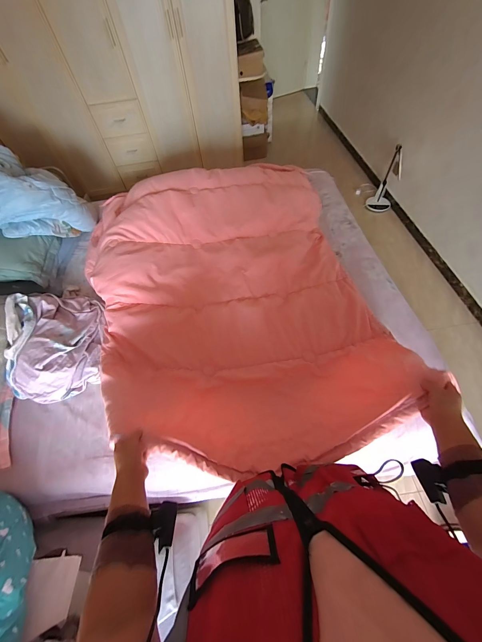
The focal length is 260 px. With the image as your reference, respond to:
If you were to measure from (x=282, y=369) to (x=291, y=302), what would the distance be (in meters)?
0.313

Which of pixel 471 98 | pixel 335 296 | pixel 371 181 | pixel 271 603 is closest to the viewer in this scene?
pixel 271 603

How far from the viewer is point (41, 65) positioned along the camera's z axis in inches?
65.68

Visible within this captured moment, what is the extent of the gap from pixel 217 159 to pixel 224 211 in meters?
1.313

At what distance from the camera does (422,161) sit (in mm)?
1707

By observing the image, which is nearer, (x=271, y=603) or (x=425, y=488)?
(x=271, y=603)

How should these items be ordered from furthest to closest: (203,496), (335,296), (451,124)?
(451,124), (335,296), (203,496)

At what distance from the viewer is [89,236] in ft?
5.017

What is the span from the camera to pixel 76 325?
1139mm

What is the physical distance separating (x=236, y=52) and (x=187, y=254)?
5.162 feet

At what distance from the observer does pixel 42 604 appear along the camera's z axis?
0.728m

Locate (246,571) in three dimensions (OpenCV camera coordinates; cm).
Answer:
(0.5, 24.9, 25.5)

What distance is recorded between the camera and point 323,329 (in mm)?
1076

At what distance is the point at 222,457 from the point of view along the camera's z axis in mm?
696

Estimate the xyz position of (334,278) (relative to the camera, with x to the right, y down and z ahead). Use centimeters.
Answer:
(44.2, -19.9, 121.1)

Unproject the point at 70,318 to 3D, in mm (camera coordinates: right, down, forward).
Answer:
(-765, -12, 1152)

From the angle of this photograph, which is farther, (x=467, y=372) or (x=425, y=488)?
(x=467, y=372)

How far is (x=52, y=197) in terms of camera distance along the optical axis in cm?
129.6

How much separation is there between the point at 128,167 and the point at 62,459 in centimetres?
225.2

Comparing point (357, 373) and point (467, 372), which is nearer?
point (357, 373)

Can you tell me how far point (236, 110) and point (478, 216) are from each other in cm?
183.1

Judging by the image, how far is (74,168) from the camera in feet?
6.895

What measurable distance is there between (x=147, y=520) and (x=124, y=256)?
3.522 ft
